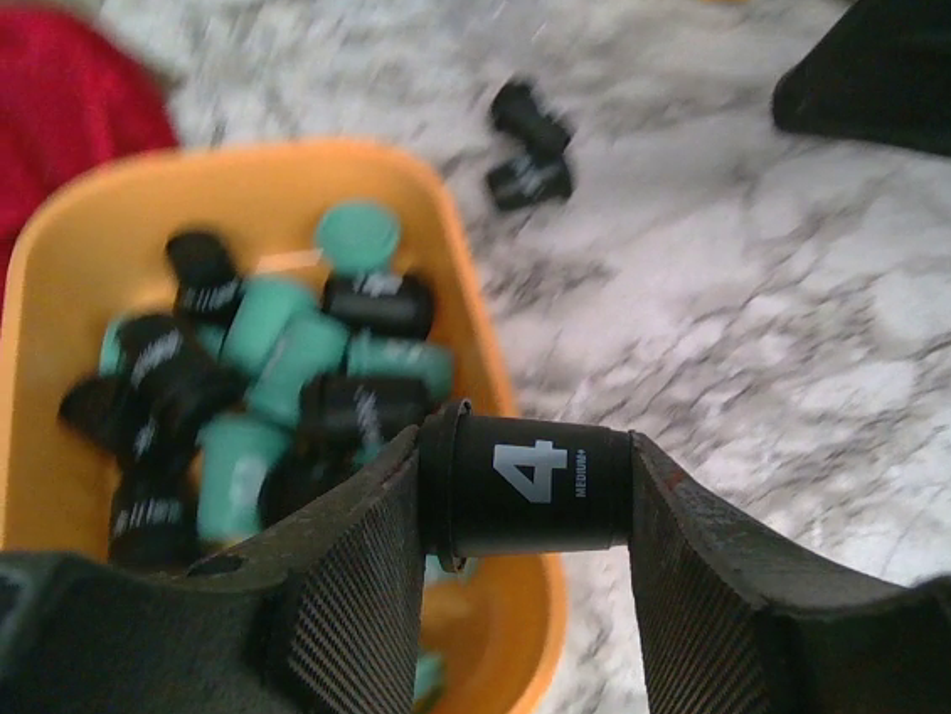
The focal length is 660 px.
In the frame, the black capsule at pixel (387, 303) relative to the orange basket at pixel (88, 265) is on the right.
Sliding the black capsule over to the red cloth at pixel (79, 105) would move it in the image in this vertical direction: up.
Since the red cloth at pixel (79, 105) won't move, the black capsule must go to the left in the image to meet it.
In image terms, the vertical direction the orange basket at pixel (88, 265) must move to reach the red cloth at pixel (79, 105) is up.
